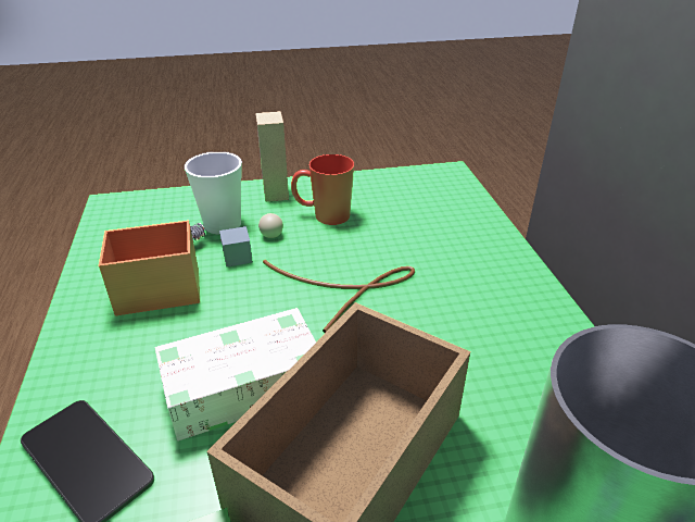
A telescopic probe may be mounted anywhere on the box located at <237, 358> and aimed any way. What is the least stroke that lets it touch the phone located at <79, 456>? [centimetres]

3.9

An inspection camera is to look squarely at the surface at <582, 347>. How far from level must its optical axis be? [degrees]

0

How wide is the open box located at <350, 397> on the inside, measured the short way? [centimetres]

12.2

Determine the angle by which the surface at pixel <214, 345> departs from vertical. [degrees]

90

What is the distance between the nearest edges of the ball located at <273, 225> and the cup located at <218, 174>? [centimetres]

4.1

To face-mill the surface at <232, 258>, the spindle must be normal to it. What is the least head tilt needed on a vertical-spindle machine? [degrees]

90

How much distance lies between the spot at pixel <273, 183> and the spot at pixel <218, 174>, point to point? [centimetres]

9.9

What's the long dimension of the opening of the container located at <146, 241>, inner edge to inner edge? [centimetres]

10.7

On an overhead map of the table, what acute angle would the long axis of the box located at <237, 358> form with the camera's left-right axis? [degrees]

23

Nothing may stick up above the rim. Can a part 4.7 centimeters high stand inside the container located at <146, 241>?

yes

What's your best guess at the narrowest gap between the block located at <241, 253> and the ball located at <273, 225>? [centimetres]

2.7

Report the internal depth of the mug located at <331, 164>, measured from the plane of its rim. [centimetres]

9.4

